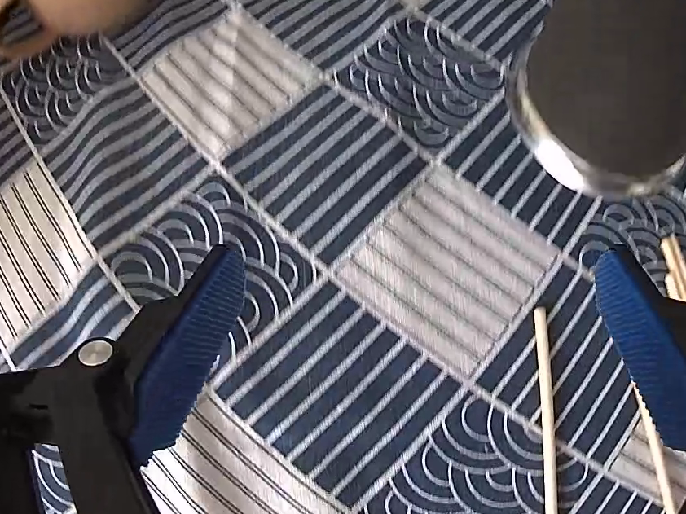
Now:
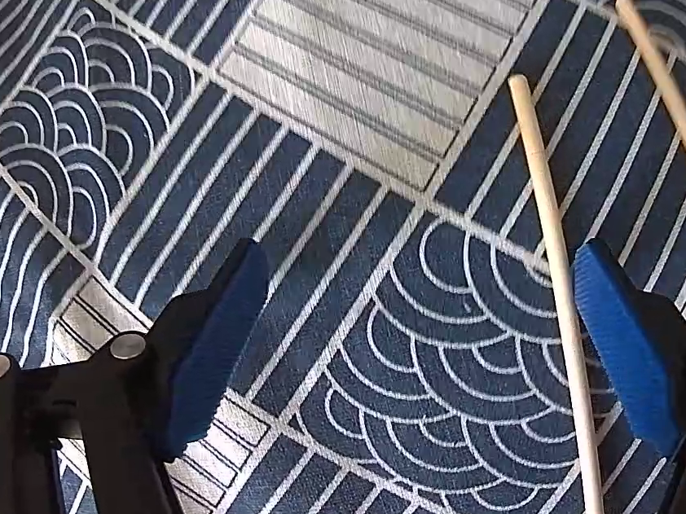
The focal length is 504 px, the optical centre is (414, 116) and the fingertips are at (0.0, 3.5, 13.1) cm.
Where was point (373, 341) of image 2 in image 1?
[425, 465]
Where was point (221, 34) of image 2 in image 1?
[340, 247]
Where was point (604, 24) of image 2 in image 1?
[590, 286]
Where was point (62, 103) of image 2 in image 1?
[190, 256]
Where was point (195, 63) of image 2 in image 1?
[317, 262]
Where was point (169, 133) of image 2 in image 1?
[293, 309]
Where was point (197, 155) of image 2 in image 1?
[315, 330]
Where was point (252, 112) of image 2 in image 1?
[360, 308]
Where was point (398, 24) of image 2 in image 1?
[465, 268]
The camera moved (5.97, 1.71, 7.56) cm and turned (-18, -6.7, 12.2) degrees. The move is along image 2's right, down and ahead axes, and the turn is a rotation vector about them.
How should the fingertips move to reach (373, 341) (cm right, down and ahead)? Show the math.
Same point in image 1: (425, 465)
Lens distortion: too large to triangulate
Depth ≈ 12.1 cm
Right of the camera ≈ -1.1 cm
Down from the camera ≈ 5.8 cm
Offset = (right, down, depth) - fingertips = (-1.1, 5.8, 12.1) - (0.0, 3.5, 13.1) = (-1.1, 2.3, -1.0) cm
Is that point where the fingertips would close? no
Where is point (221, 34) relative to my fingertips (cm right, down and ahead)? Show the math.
Same point in image 1: (340, 247)
Lens distortion: small
Corrected for the turn = (340, 247) rotated by (18, 6.7, -12.2) degrees = (413, 92)
Disparity in x = 413 - 221 = 192 px
Pixels from centre = 413 - 414 = -1 px
Depth = (focal length * move right - pixels from centre * move ahead) / disparity = (504 * 5.97 - (-1) * 7.56) / 192 = (3008.88 - (-7.56)) / 192 = 3016.44 / 192 = 15.7 cm
Right of the camera ≈ -6.4 cm
Down from the camera ≈ -2.7 cm
Offset = (right, down, depth) - fingertips = (-6.4, -2.7, 15.7) - (0.0, 3.5, 13.1) = (-6.4, -6.2, 2.6) cm
Is that point where the fingertips would close? no
